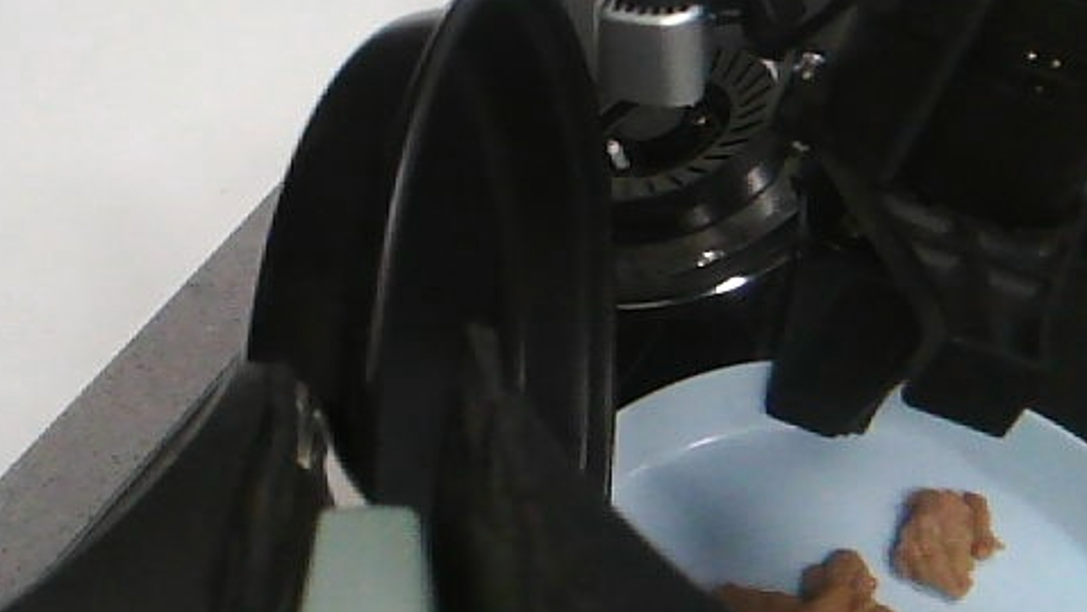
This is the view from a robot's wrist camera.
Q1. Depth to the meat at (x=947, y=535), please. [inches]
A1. about 12.6 in

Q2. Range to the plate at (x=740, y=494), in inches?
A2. about 13.1 in

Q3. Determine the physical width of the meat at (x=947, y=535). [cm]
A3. about 2.5 cm

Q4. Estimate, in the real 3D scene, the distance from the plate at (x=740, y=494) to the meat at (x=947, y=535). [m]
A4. about 0.056 m

